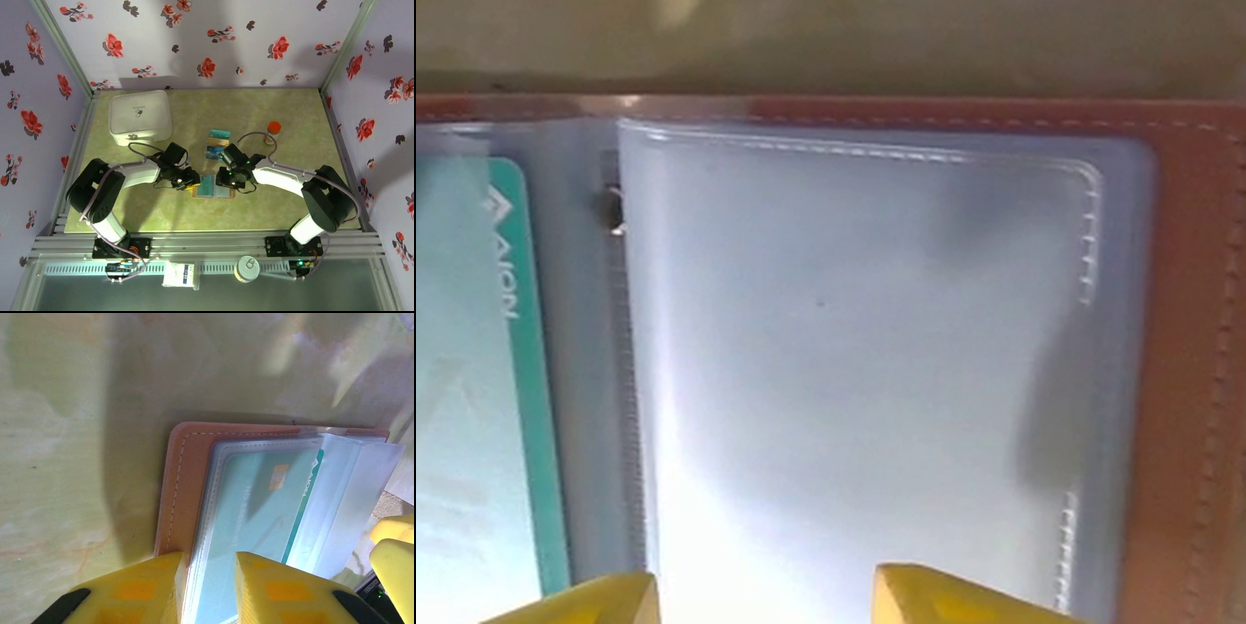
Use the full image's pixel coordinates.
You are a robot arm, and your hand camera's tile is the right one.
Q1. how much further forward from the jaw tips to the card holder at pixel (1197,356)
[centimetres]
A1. ~1.8 centimetres

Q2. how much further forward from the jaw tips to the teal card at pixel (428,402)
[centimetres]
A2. ~4.7 centimetres

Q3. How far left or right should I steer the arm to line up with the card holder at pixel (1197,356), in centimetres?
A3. 4.9 centimetres right

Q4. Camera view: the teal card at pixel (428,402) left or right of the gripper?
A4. left

